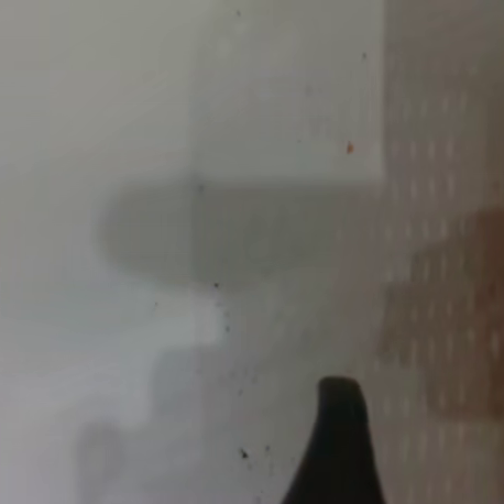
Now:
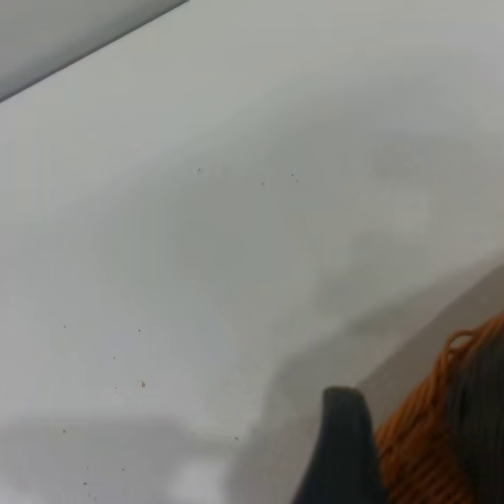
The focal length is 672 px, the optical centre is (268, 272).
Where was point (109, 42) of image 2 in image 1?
out of view
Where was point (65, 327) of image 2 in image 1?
[226, 20]
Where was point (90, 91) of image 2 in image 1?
out of view
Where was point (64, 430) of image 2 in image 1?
[187, 192]
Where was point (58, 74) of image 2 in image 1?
out of view
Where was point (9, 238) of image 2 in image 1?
out of view
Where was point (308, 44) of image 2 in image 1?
out of view
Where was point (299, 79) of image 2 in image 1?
out of view
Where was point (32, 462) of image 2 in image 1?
[127, 227]
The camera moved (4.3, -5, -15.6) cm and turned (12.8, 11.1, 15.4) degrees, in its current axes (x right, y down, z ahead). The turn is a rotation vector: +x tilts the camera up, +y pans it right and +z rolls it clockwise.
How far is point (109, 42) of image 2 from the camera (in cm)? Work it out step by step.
Match in image 1: out of view, so can't triangulate
Depth by eye ≈ 44.0 cm
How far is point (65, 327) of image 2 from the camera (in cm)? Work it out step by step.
Match in image 1: (226, 20)
Lens distortion: small
Corrected for the turn = (226, 20) rotated by (-12.8, -11.1, -15.4) degrees = (53, 210)
Shift in y = 210 - 327 = -117 px
Pixels from centre = 210 - 272 = -62 px
Depth = (focal length * move down - pixels from centre * move ahead) / shift = (672 * (-5) - (-62) * (-15.6)) / (-117) = (-3360 - 967.2) / (-117) = -4327.2 / (-117) = 37.0 cm
